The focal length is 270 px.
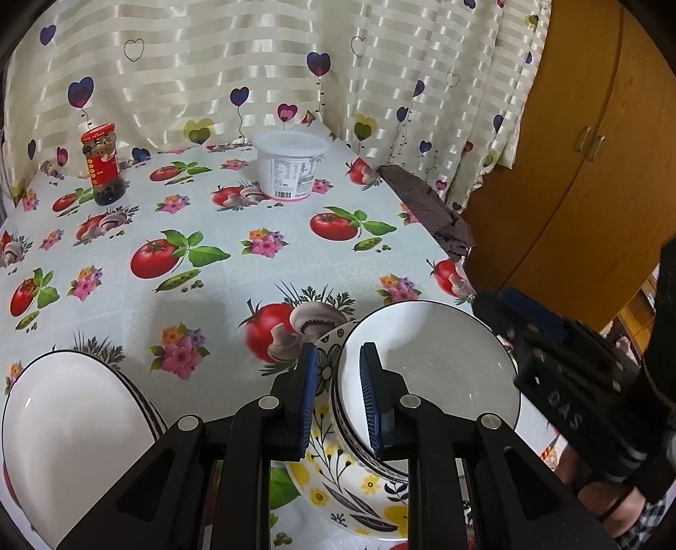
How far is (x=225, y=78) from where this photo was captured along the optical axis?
0.396 m

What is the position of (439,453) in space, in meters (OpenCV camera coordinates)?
(0.026, 0.045, 0.053)

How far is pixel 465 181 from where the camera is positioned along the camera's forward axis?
2.690 feet

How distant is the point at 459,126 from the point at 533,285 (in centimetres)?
61.0

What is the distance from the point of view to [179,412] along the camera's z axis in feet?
0.543

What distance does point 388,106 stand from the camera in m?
0.581

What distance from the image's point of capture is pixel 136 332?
0.200 metres

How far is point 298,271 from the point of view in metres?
0.301

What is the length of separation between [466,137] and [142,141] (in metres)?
0.911

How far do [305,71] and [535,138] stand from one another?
0.755 meters

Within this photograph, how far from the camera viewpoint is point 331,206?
0.413 m

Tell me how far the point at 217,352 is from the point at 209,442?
169 mm

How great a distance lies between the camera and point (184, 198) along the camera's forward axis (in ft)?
1.179

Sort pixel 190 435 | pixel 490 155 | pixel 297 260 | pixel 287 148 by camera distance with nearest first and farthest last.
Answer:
pixel 190 435 → pixel 297 260 → pixel 287 148 → pixel 490 155

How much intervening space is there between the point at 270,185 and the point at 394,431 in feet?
1.248

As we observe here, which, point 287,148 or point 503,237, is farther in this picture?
point 503,237

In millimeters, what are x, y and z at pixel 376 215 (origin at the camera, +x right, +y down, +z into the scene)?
(62, -95, 417)

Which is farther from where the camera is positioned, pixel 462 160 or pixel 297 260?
pixel 462 160

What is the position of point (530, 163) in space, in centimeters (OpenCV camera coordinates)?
(65.6, -38.7, 67.7)

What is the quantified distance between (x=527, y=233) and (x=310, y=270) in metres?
0.847

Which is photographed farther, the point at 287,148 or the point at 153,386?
the point at 287,148

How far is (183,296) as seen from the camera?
0.243m

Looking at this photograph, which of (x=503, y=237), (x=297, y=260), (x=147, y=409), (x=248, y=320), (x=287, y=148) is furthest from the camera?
(x=503, y=237)
